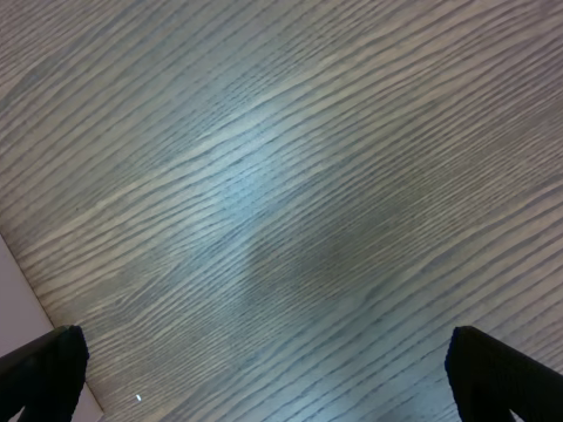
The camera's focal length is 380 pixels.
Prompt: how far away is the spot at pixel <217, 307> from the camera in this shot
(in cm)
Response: About 29 cm.

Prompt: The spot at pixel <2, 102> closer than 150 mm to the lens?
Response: No.

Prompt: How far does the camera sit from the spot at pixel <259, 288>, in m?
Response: Approximately 0.29 m.

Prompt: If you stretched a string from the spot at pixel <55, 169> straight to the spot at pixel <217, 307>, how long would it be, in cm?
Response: 17 cm

